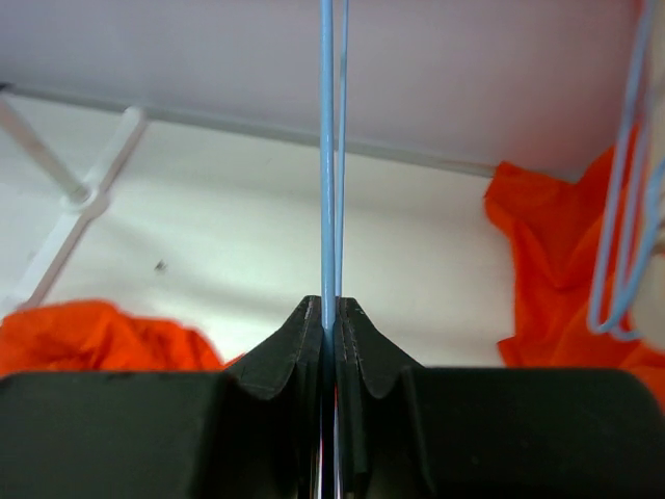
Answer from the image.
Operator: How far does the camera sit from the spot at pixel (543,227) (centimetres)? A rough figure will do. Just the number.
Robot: 56
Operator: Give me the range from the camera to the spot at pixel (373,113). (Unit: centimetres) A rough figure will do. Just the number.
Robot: 62
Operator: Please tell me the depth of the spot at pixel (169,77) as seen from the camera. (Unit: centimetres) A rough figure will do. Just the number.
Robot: 66
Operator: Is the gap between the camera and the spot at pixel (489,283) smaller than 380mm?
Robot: no
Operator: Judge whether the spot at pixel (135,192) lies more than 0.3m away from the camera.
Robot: yes
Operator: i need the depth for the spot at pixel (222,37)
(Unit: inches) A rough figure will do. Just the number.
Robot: 22
